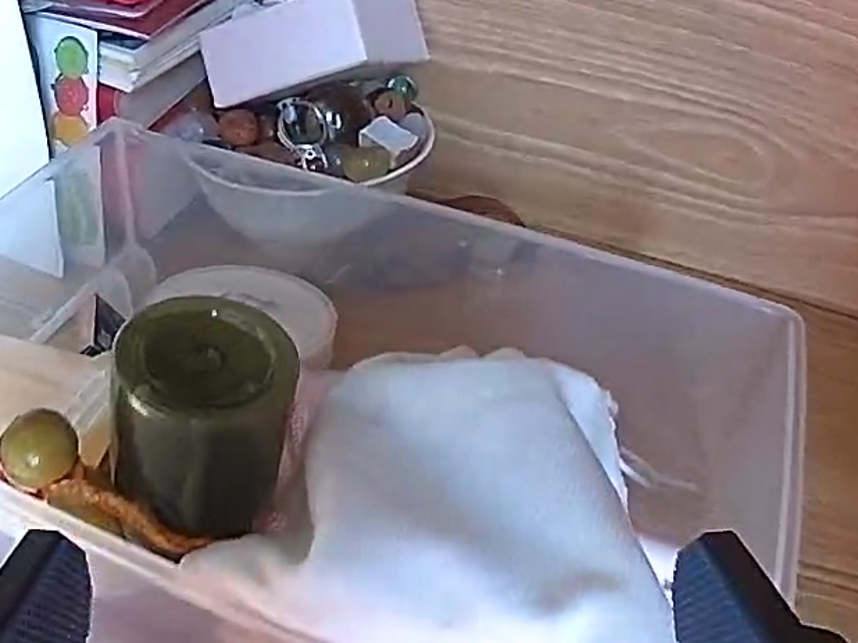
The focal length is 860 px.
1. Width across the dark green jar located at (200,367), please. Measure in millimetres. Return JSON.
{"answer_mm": 37}
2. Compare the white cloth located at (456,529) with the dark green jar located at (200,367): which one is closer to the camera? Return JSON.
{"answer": "white cloth"}
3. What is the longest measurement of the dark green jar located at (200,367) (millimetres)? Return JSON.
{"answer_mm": 53}
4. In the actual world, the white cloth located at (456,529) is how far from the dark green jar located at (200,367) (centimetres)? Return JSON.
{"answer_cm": 7}
